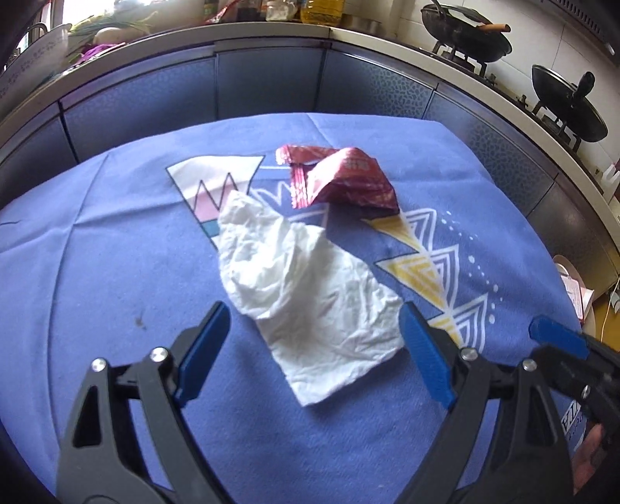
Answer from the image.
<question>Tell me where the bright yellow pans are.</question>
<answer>The pans are black, not bright yellow, and they are on the stove at the upper right.</answer>
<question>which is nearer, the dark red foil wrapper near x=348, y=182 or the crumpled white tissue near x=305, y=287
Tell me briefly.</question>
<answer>It's the crumpled white tissue.</answer>
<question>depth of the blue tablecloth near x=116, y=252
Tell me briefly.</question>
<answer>Its depth is about 13.2 centimeters.</answer>
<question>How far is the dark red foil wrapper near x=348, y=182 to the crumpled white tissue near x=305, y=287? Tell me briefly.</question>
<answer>Just about 7.2 centimeters.</answer>
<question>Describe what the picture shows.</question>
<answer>A gripper with blue-tipped fingers is over a patterned blue cloth holding a crumpled white tissue and a dark red wrapper, with a kitchen counter and stove behind.</answer>
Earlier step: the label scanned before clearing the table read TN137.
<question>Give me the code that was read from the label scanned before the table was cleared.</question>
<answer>The label code was TN137.</answer>
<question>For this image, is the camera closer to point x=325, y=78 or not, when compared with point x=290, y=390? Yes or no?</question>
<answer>No.</answer>
